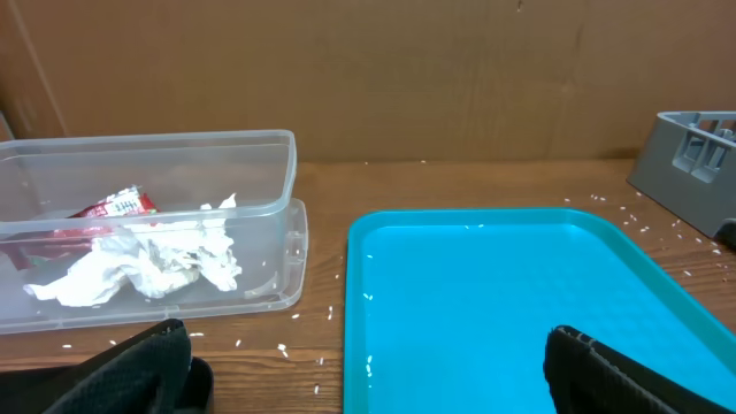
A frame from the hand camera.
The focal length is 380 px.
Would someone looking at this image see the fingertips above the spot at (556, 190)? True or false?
false

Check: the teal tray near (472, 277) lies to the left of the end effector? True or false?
false

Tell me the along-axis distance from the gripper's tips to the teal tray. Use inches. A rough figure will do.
9 inches

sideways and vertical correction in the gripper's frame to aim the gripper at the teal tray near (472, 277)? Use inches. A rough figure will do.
right: 4 inches, then down: 6 inches

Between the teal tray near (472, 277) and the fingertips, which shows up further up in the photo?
the teal tray near (472, 277)

